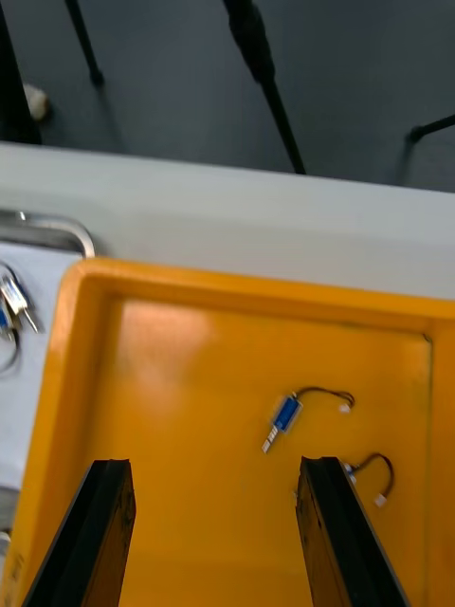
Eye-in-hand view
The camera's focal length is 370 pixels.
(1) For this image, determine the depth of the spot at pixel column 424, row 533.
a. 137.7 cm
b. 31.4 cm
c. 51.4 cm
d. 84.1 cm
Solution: b
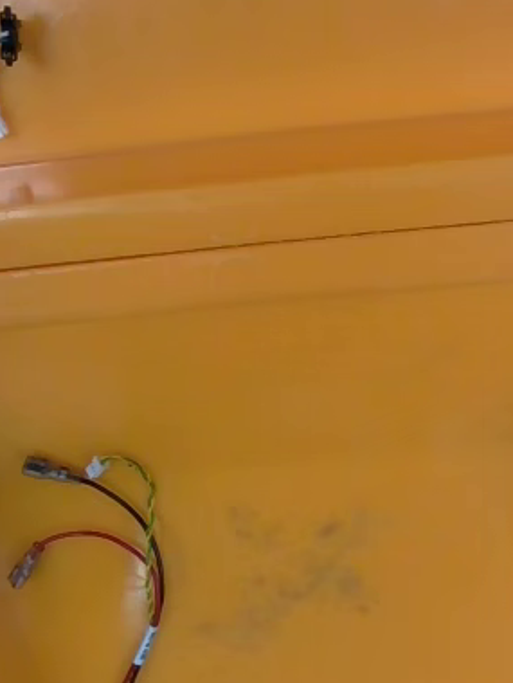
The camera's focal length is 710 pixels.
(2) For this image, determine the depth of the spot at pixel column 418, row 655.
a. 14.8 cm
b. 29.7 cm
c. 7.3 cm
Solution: b
